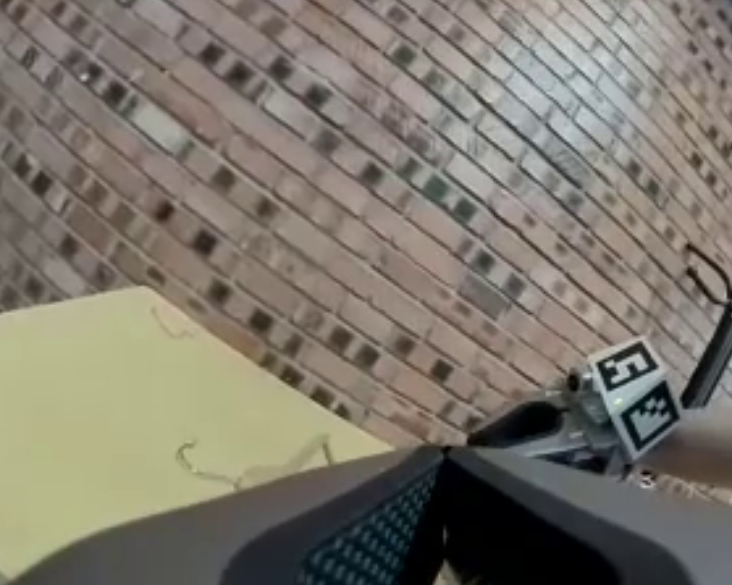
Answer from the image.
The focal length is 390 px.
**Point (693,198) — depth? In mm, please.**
829 millimetres.

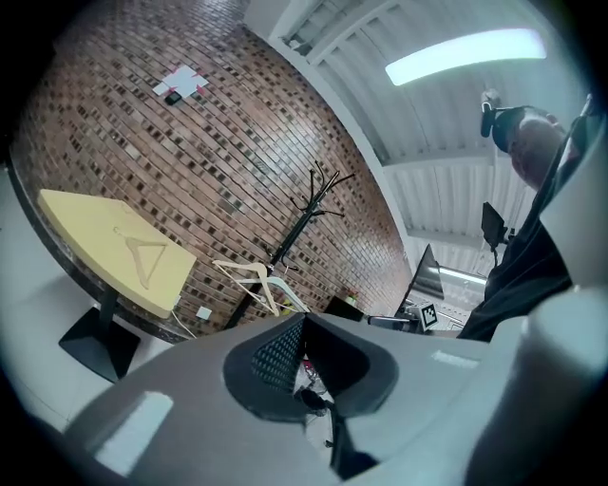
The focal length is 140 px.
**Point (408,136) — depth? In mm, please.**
1231 millimetres.

